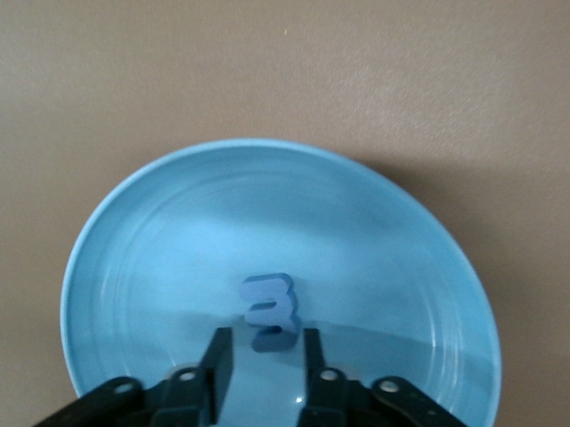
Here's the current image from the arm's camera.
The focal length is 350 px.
Prompt: The spot at pixel (530, 309) — depth?
Response: about 14.6 cm

Prompt: Which is farther out, the spot at pixel (440, 231) or the blue plate located at (179, 231)?
Response: the blue plate located at (179, 231)

Prompt: The spot at pixel (309, 144) — depth?
Response: about 14.9 cm

